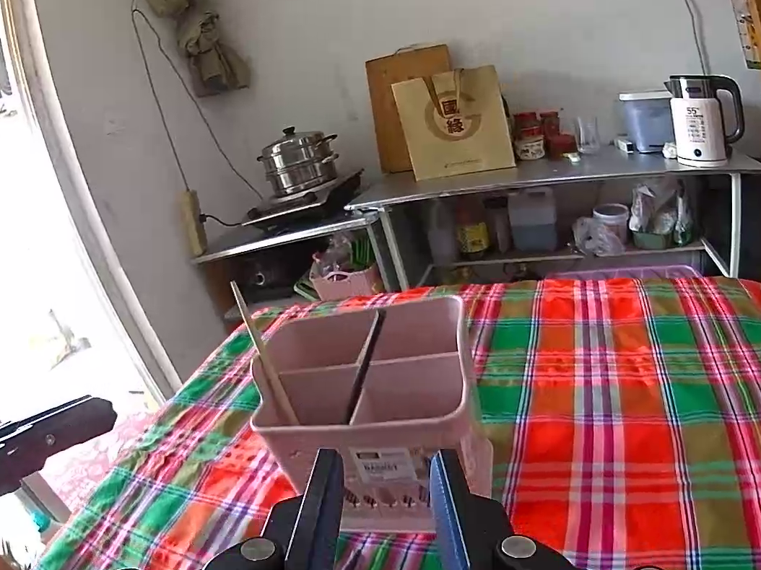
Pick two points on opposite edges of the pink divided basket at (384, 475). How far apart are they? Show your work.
Real size ≈ 17.0 cm
Edges: (348, 311), (389, 531)
Size in the image = √((389 - 348)² + (531 - 311)²) = 224 px
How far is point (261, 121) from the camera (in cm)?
159.8
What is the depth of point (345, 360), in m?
0.349
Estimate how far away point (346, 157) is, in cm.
159.6
